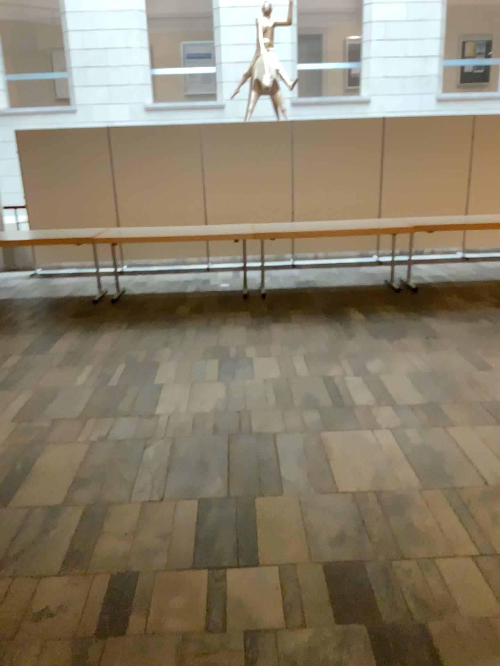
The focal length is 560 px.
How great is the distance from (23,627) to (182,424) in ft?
5.02

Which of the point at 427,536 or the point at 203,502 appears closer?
the point at 427,536

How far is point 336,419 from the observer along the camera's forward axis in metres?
3.33

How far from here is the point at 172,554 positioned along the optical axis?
2.23 m

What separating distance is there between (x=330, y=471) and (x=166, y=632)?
1182mm

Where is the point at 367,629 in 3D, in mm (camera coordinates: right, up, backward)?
(385, -992, -1851)

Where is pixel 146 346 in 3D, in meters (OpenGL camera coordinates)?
(-0.89, -0.13, -4.74)

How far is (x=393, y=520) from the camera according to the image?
239cm

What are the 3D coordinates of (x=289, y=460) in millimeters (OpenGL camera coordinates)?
(196, -669, -2881)

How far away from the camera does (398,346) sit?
4.53 m

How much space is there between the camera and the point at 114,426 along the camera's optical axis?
10.8ft

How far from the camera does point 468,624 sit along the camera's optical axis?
1862 mm

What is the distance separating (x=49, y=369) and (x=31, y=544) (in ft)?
6.95

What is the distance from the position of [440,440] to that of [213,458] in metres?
1.24

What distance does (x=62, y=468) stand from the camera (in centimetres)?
287

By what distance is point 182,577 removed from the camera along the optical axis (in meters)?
2.10

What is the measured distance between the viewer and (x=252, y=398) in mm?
3646

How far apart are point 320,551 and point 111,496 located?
101 centimetres

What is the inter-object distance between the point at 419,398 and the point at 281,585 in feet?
6.16
